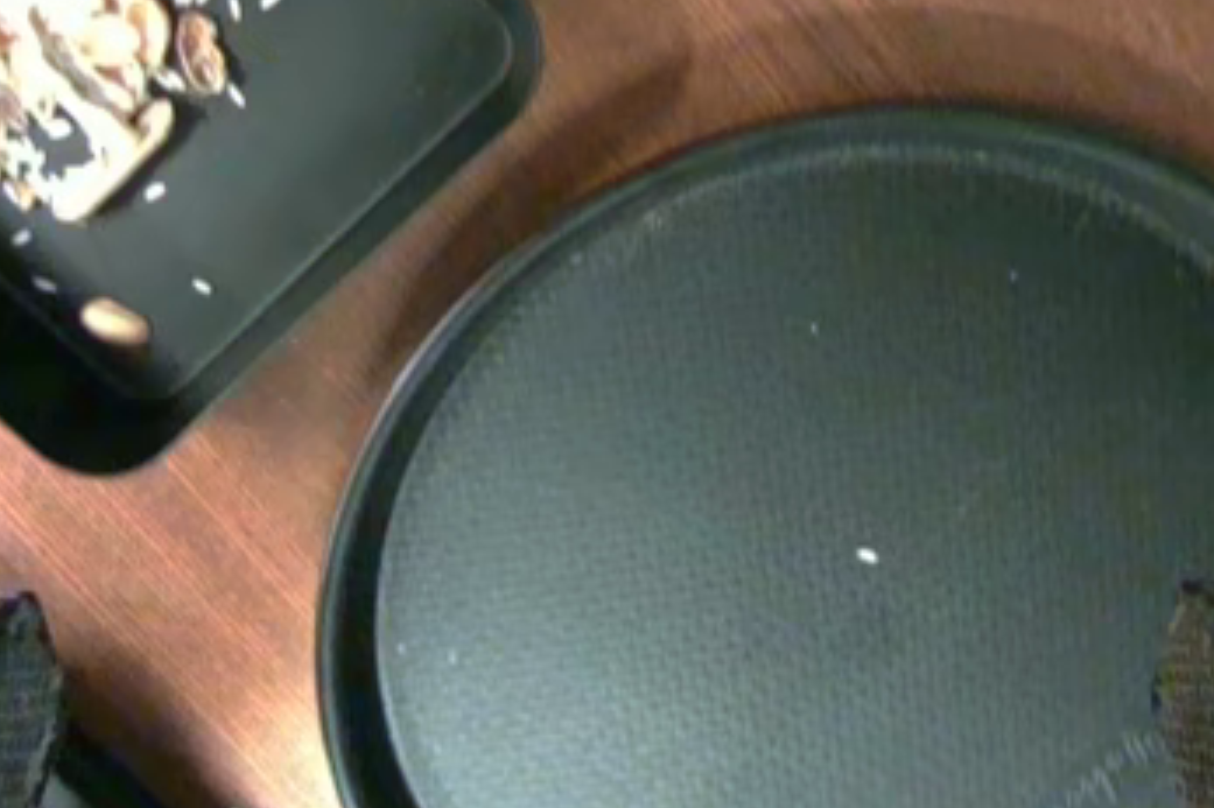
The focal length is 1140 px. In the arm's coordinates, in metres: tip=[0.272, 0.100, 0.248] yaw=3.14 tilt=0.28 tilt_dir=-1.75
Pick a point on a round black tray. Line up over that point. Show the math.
Round black tray: at (876, 421)
Spot straight below the gripper: (574, 208)
Offset right in the image ≈ 0.098 m
Offset up in the image ≈ -0.073 m
Image right, in the arm's axes = (cos(yaw), sin(yaw)) = (cos(3.14), sin(3.14)) = (-1.000, 0.002)
Image up, in the arm's axes = (-sin(yaw), cos(yaw)) = (-0.002, -1.000)
Move = offset right × image right + offset up × image up = 0.098 × (-1.000, 0.002) + (-0.073) × (-0.002, -1.000) = (-0.098, 0.073) m
Goal = tip + move = (0.272, 0.100) + (-0.098, 0.073) = (0.174, 0.173) m
Length of the move = √((-0.098)² + 0.073²) = 0.122 m
Lined up before moving (within 0.02 m)? 0.122 ≥ 0.02, so no
